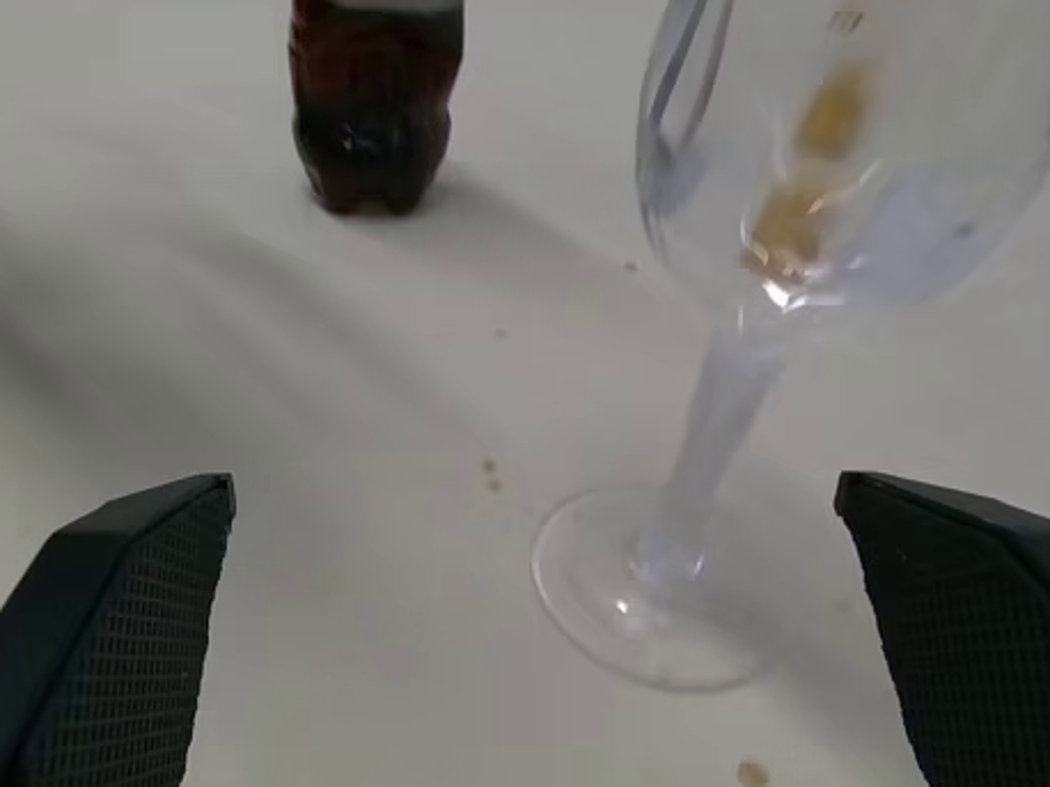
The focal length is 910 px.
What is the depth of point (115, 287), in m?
0.31
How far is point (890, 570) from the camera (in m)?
0.09
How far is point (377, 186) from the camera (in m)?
0.36
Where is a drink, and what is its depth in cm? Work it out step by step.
Position in the image: (372, 47)
Opposite edges: (294, 96), (448, 96)
Span in the image = 448 - 294 = 154 px
True span ~ 5.9 cm
Distance from the camera = focal length * true span / span in the image = 910 * 5.9 / 154 = 34.9 cm
